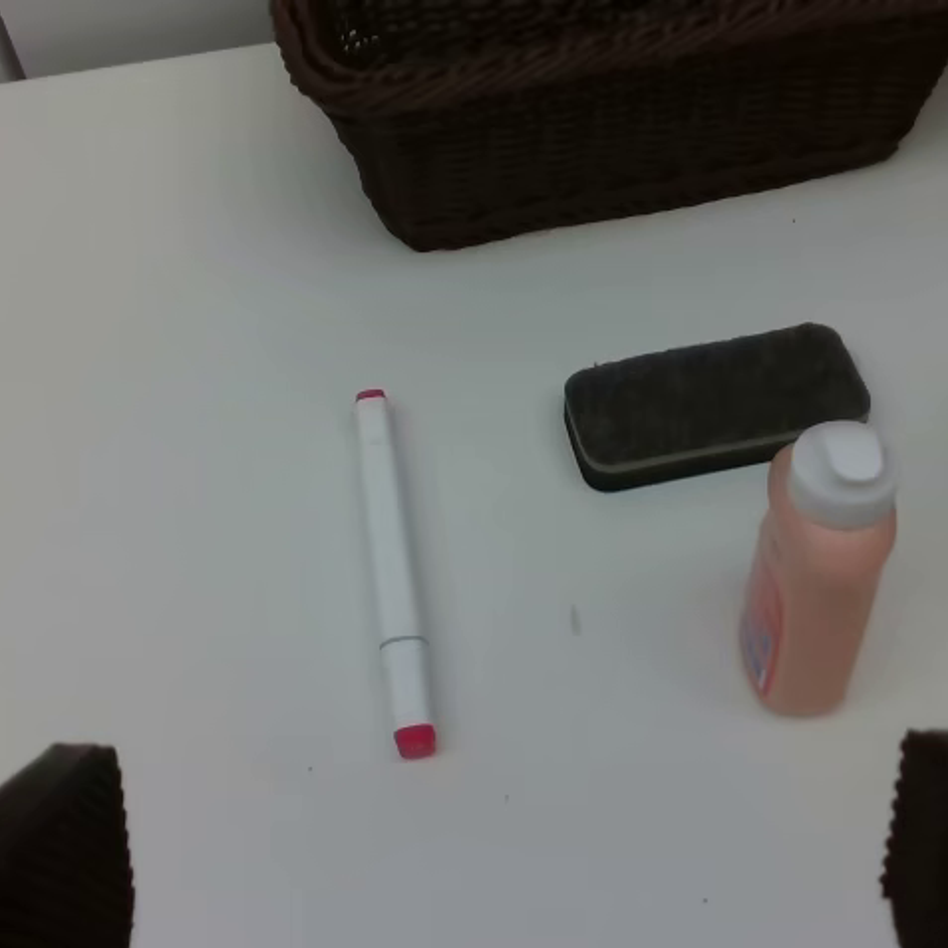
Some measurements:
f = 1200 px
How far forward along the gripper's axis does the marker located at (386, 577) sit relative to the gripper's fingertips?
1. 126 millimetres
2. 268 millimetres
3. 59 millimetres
2
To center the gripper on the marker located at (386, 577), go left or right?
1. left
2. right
1
